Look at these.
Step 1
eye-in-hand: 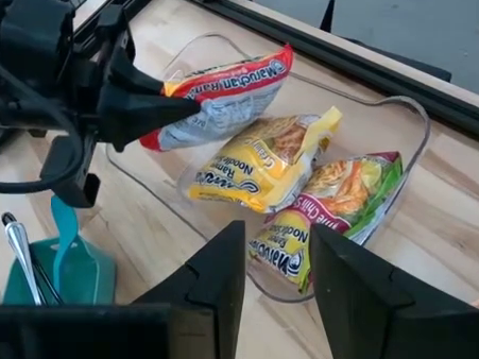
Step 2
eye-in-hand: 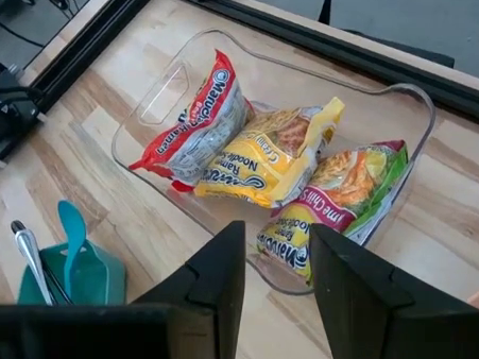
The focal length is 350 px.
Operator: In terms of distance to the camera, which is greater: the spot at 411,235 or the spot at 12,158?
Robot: The spot at 12,158.
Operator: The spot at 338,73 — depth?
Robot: 39.6 cm.
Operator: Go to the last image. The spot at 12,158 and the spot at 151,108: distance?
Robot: 29.4 cm.
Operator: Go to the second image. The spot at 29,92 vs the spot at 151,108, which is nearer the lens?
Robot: The spot at 151,108.
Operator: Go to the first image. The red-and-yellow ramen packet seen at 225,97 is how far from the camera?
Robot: 29.4 cm.
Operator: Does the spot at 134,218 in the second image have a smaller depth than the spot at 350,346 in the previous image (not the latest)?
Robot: No.
